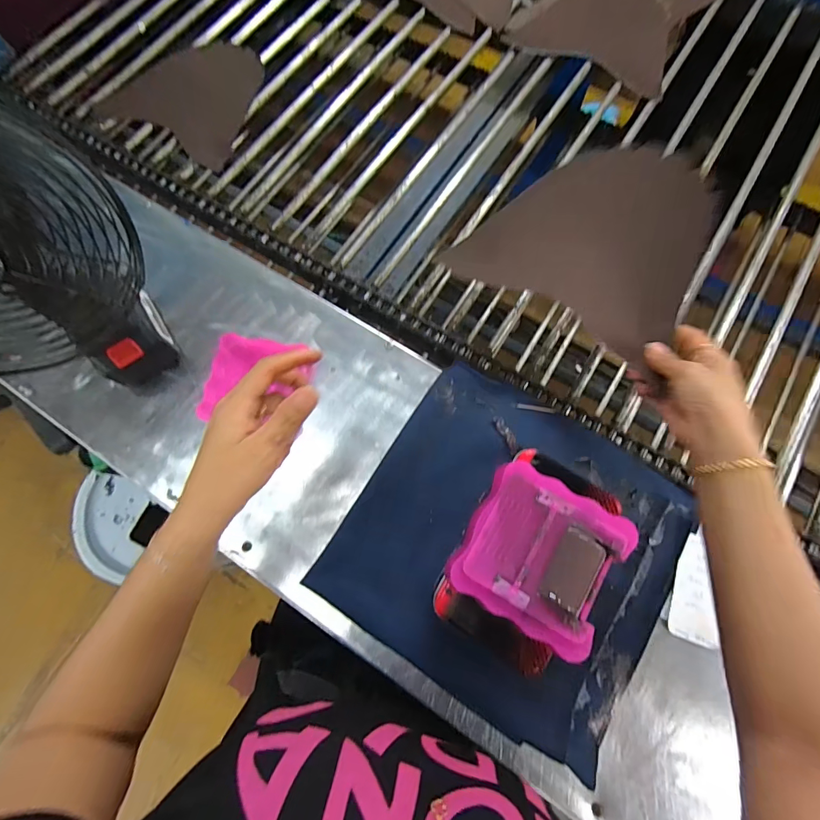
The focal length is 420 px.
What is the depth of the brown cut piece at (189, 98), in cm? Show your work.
Endpoints: (101, 100), (228, 160)
True size ≈ 22.5 cm
Size in pixels = √((228 − 101)² + (160 − 100)²) = 140 px
Depth = focal length × true size / size in pixels = 420 × 22.5 / 140 = 67.5 cm
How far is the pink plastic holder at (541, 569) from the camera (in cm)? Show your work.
Endpoints: (447, 560), (591, 650)
True size ≈ 12.5 cm
Size in pixels = √((591 − 447)² + (650 − 560)²) = 170 px
Depth = focal length × true size / size in pixels = 420 × 12.5 / 170 = 30.9 cm
